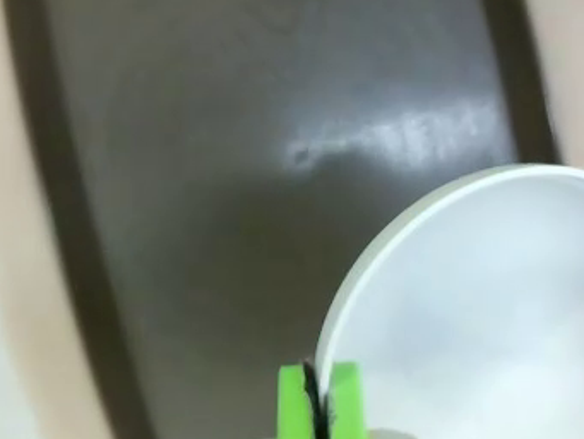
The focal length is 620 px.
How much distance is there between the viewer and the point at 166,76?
339 millimetres

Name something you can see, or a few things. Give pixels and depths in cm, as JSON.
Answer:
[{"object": "bare tray", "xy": [259, 86], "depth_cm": 34.1}, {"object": "bowl", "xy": [518, 335], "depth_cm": 15.9}]

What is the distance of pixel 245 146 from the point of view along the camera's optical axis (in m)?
0.34

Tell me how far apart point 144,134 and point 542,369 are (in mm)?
254

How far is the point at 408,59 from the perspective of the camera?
340mm

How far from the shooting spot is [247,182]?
13.69 inches

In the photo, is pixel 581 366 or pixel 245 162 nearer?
pixel 581 366

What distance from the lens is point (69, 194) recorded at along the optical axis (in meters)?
0.34

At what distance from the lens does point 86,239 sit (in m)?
0.34

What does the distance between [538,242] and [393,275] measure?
0.04m

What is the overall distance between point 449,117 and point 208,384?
0.21 m

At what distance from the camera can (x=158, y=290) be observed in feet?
1.17

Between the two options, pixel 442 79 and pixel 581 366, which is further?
pixel 442 79

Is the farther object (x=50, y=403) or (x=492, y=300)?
(x=50, y=403)

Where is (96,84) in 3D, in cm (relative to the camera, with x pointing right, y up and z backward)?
(-11.2, 7.6, -33.9)

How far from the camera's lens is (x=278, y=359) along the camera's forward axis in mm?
363

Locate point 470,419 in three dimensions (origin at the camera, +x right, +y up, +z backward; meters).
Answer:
(0.050, -0.057, -0.165)
